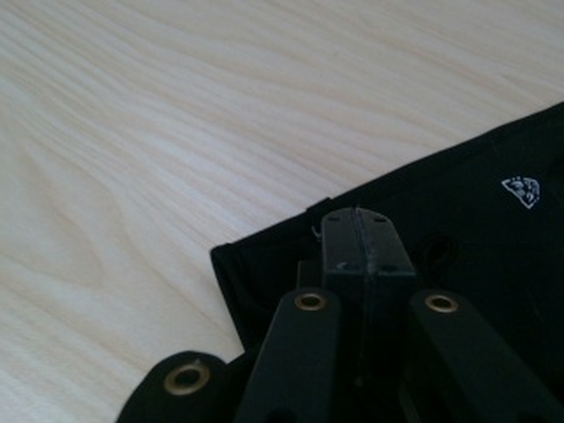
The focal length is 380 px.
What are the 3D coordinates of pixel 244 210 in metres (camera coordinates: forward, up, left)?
(0.154, 0.000, 0.015)

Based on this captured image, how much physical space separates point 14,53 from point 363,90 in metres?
0.17

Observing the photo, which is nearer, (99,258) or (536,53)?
(99,258)

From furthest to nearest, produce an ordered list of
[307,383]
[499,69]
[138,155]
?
1. [499,69]
2. [138,155]
3. [307,383]

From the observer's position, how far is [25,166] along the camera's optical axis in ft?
0.54

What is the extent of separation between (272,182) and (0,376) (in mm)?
110

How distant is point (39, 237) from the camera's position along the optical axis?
0.15 m

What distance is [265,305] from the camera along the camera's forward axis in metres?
0.11

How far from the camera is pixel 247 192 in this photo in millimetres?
158

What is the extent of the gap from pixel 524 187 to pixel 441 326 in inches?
4.72

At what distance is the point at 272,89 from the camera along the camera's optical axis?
0.19 m

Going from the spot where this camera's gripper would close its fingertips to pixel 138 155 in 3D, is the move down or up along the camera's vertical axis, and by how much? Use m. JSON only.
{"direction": "up", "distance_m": 0.030}

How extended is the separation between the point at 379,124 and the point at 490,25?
0.343 feet

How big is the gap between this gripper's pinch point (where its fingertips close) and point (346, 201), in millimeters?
41

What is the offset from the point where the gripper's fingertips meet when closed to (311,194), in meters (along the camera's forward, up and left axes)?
(0.046, 0.013, 0.006)

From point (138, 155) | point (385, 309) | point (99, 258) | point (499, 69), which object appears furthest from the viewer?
point (499, 69)

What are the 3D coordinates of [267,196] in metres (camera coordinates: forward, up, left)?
(0.157, 0.006, 0.006)

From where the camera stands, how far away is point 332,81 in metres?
0.19

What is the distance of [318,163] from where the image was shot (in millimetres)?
165

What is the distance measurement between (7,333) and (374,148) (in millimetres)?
151

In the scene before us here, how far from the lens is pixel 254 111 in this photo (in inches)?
7.04

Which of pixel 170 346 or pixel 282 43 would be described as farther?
pixel 282 43

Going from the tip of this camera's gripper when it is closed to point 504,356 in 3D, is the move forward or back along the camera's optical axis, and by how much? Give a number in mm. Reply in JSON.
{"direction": "back", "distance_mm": 58}

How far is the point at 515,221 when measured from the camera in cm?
14.1

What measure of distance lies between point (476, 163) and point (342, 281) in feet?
0.39

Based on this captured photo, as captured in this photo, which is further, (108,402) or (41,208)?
(41,208)

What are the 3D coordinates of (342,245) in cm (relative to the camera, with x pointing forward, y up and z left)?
(8.3, -0.7, -1.3)
